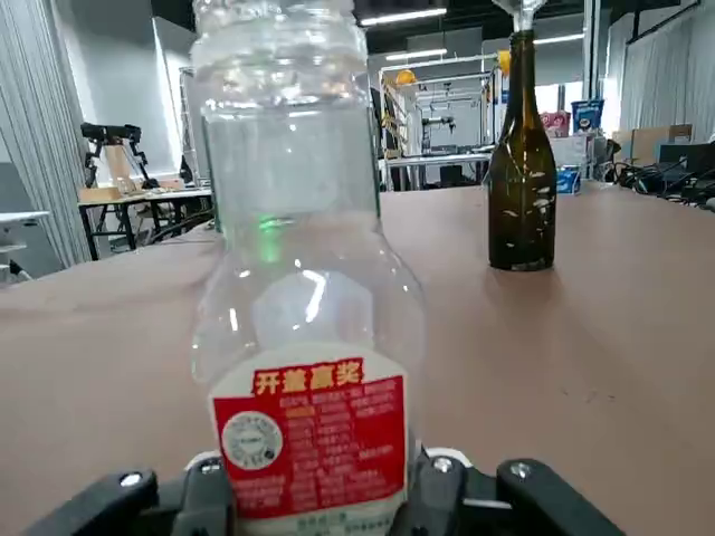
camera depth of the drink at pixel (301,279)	10.5 cm
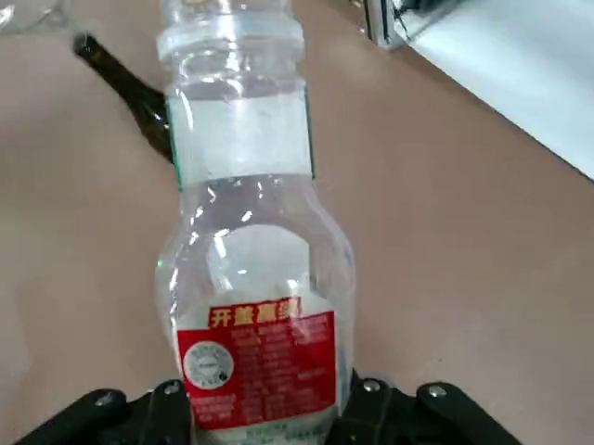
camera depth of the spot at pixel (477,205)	49.8 cm
